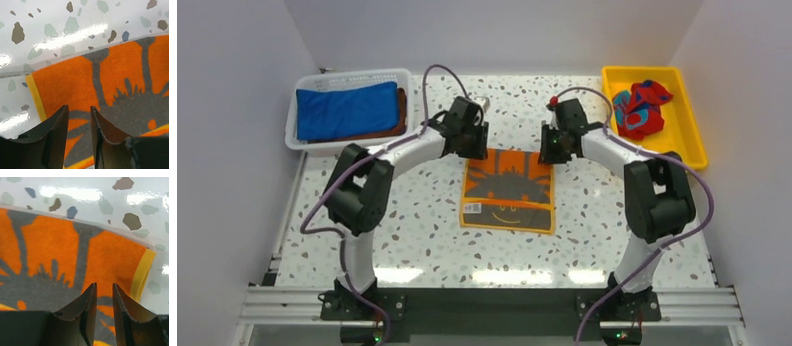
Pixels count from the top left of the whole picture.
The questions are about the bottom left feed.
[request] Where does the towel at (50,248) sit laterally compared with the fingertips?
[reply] Left by 69 millimeters.
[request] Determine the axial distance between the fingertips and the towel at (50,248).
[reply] About 58 millimeters.
